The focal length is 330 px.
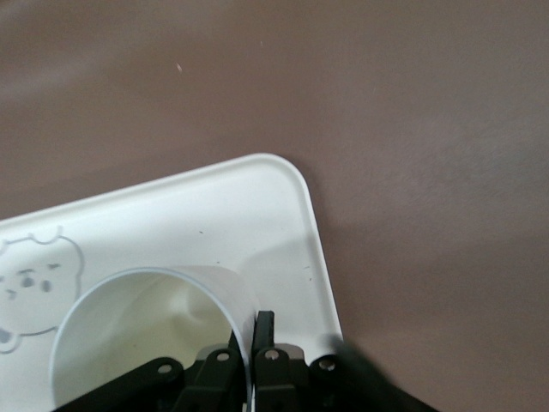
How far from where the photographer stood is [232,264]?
0.242m

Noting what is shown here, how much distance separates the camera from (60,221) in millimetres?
262

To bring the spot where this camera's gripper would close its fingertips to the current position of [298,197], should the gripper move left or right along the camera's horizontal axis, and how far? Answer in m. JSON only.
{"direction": "right", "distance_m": 0.026}

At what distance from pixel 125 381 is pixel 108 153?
0.202 meters

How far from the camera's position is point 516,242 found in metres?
0.219

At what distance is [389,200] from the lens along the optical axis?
230mm

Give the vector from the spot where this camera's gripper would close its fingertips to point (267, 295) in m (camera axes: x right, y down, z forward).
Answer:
(0.004, 0.004, 0.074)

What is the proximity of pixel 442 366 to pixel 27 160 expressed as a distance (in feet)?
1.151

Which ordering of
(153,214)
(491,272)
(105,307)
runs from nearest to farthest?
(105,307) → (491,272) → (153,214)

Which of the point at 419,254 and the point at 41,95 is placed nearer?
the point at 419,254

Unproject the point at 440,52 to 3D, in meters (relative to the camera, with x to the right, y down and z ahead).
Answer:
(0.112, -0.106, 0.225)

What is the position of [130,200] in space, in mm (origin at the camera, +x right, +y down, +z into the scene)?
(-112, -5, 254)

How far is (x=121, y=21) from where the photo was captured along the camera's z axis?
257 millimetres

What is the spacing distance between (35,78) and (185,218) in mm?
172

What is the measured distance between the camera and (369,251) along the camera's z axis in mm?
232

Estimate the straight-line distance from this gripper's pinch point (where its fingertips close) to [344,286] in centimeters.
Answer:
9.1

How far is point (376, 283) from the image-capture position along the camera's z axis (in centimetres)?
23.1

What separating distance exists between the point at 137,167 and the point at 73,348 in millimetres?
146

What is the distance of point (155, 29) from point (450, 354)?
0.319 meters

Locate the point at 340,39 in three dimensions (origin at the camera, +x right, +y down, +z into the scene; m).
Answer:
(0.046, -0.119, 0.234)

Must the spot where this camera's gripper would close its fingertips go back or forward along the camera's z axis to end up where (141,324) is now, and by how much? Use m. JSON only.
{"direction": "forward", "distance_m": 0.019}

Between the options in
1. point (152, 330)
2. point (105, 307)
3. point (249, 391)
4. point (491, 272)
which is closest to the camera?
point (249, 391)

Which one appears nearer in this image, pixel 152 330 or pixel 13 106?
pixel 152 330

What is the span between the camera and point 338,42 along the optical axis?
23.5cm

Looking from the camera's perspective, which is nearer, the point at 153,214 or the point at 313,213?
the point at 313,213

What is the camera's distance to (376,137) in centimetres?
23.1

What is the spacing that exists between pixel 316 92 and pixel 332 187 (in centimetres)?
6.9
